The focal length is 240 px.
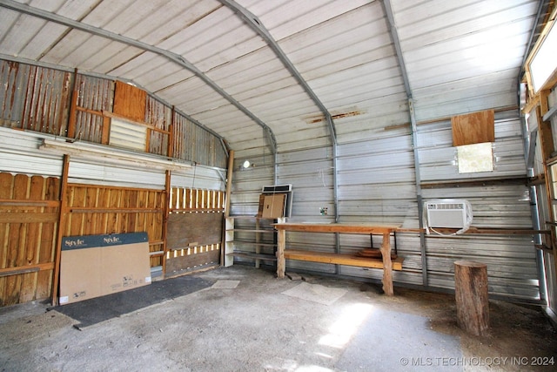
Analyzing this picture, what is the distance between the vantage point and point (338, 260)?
4.77 m

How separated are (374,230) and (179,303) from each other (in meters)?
3.57

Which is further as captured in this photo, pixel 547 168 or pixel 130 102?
pixel 130 102

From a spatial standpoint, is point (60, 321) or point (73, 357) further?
point (60, 321)

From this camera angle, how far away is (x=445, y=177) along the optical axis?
4.69 metres

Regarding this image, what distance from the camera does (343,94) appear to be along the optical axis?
5086 mm

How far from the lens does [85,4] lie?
10.5ft

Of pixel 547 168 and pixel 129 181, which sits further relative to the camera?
pixel 129 181

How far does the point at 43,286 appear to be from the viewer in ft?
13.3

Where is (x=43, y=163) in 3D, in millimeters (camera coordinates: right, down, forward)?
(-4010, -387, 4137)

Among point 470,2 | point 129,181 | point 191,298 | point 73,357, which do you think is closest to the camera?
point 73,357

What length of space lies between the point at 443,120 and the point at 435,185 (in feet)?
4.17

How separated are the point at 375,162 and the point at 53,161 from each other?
6.23 m

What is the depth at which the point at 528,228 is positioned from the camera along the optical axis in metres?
4.04

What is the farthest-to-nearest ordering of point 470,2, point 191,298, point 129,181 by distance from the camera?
point 129,181, point 191,298, point 470,2

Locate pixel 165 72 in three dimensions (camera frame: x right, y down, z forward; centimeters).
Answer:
(-227, -228, 488)

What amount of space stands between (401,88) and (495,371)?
4376mm

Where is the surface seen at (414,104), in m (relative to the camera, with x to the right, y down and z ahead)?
(2.76, -1.66, 4.91)

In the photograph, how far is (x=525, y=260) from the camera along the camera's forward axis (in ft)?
13.3

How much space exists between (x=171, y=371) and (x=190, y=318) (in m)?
1.21

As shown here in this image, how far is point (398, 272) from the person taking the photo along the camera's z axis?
194 inches

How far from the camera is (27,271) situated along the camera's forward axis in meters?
3.88

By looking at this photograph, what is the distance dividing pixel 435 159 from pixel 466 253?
1.82 meters
